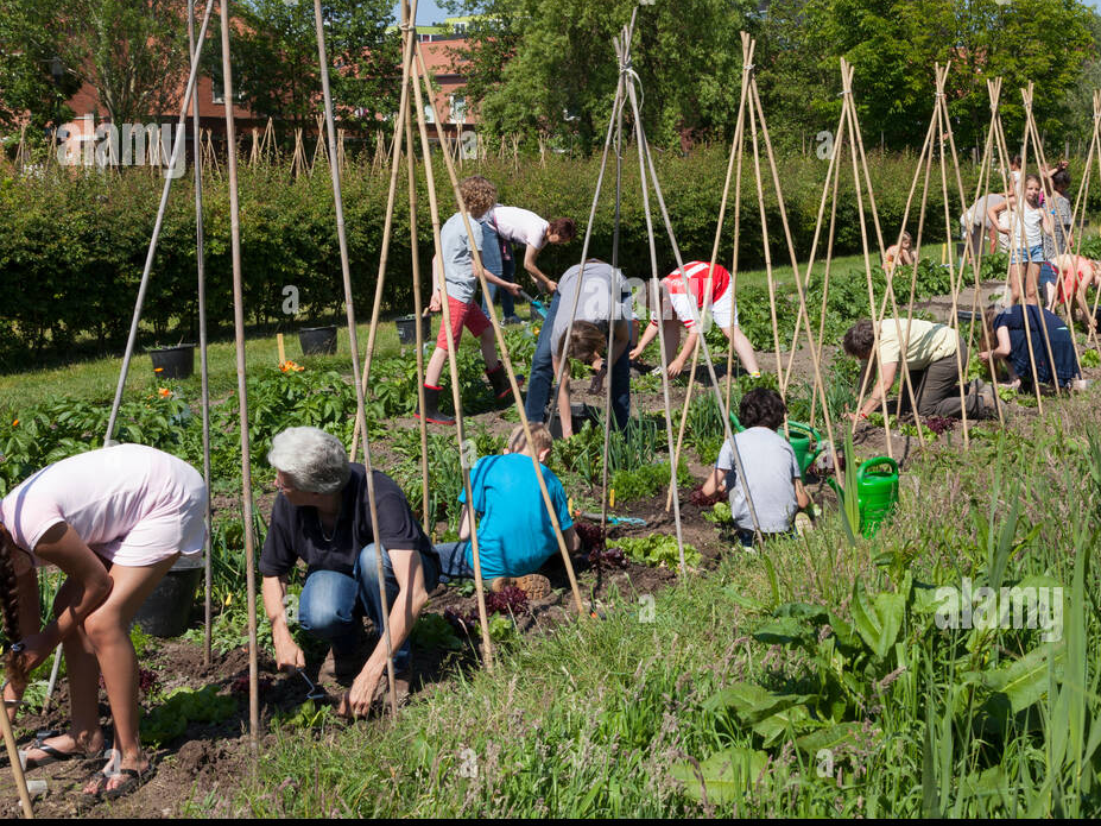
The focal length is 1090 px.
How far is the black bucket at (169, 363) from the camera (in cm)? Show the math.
Edge pixels: (151, 360), (194, 360)
Real size ≈ 32.5 cm
Apparent size = 194 - 151 = 43 px
Distance = focal length × real size / apparent size = 1090 × 32.5 / 43 = 823.8 cm
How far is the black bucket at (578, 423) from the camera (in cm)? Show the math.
Edge pixels: (548, 424), (601, 416)
Real size ≈ 32.3 cm
Apparent size = √((601 - 548)² + (424 - 416)²) = 54 px
Distance = focal length × real size / apparent size = 1090 × 32.3 / 54 = 652.0 cm
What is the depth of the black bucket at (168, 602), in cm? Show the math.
Edge pixels: (202, 558), (152, 636)
Real size ≈ 32.0 cm
Apparent size = √((202 - 152)² + (636 - 558)²) = 93 px
Distance = focal length × real size / apparent size = 1090 × 32.0 / 93 = 375.1 cm
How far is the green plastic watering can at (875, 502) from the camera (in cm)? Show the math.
Edge pixels: (873, 457), (873, 536)
Real size ≈ 31.7 cm
Apparent size = 536 - 457 = 79 px
Distance = focal length × real size / apparent size = 1090 × 31.7 / 79 = 437.4 cm
